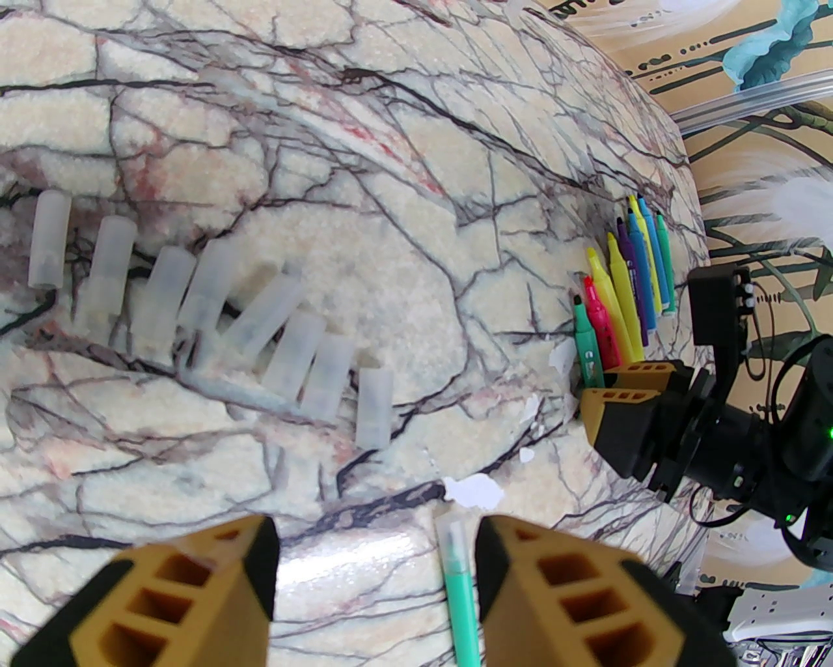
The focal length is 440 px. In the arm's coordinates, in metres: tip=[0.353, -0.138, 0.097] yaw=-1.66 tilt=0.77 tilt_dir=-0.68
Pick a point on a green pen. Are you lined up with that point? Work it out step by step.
Green pen: at (458, 586)
Going straight down, the gripper lands at: (253, 458)
Gap right in the picture ≈ 0.109 m
Gap up in the picture ≈ -0.086 m
Picture right, in the arm's axes = (cos(yaw), sin(yaw)) = (cos(-1.66), sin(-1.66)) = (-0.089, -0.996)
Picture up, in the arm's axes = (-sin(yaw), cos(yaw)) = (0.996, -0.089)
Move = gap right × picture right + gap up × picture up = 0.109 × (-0.089, -0.996) + (-0.086) × (0.996, -0.089) = (-0.095, -0.101) m
Target = tip + move = (0.353, -0.138) + (-0.095, -0.101) = (0.258, -0.239) m
Length of the move = √((-0.095)² + (-0.101)²) = 0.139 m
Lined up (within 0.02 m)? 0.139 ≥ 0.02, so no
